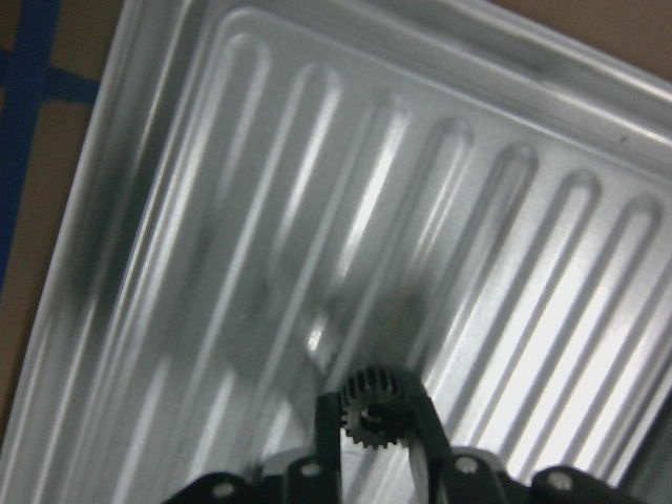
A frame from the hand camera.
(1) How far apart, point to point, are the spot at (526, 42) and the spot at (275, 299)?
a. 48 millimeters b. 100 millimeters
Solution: b
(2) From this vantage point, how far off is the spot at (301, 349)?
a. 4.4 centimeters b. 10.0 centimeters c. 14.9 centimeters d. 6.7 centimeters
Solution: c
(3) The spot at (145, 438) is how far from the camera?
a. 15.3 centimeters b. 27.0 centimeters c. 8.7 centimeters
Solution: a
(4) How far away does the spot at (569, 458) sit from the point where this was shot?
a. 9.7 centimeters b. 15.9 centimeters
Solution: b
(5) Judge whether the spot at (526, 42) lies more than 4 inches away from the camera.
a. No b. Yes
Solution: b
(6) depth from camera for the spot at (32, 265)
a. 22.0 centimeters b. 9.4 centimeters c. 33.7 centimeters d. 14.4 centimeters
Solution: d
